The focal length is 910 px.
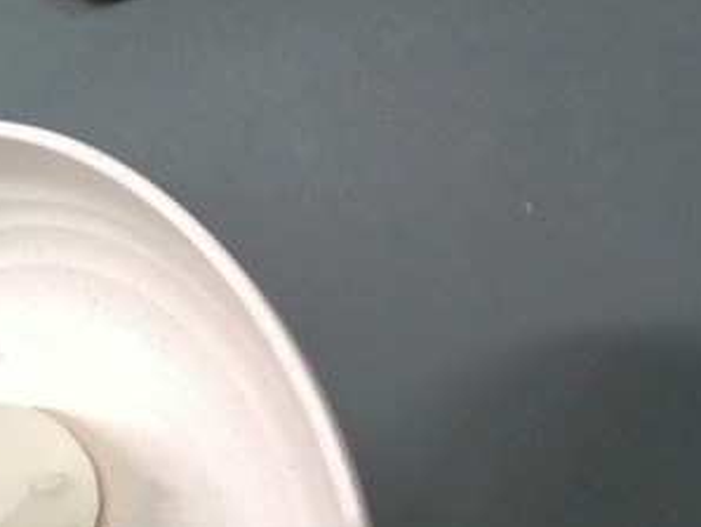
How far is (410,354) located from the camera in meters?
0.352

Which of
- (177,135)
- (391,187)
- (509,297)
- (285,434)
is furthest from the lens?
(177,135)

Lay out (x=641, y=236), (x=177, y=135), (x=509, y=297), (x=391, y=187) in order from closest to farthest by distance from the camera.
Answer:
(x=641, y=236) → (x=509, y=297) → (x=391, y=187) → (x=177, y=135)

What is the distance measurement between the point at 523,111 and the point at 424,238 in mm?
60

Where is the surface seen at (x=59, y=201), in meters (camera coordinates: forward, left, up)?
(0.188, 0.058, 0.012)

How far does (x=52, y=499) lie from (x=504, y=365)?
195mm

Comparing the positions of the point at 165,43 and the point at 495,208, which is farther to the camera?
the point at 165,43

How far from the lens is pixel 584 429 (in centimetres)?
32.0

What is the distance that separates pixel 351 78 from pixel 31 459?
0.745 feet

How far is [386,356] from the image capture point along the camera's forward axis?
35.6 centimetres

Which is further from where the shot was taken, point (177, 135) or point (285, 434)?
point (177, 135)

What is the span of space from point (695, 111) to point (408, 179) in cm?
10.8

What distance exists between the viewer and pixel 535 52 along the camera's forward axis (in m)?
0.333

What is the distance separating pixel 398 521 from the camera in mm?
351

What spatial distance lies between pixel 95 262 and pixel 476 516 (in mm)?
204

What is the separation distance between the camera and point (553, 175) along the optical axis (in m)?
0.329

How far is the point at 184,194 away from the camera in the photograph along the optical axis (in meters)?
0.401

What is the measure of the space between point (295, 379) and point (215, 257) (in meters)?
0.025

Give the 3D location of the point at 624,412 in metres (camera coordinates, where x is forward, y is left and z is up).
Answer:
(0.314, -0.097, -0.053)

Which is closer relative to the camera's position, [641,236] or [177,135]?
[641,236]

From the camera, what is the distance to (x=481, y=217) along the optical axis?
340mm

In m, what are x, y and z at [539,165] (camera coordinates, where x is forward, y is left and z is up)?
(0.331, -0.069, 0.035)

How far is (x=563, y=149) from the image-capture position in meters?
0.327
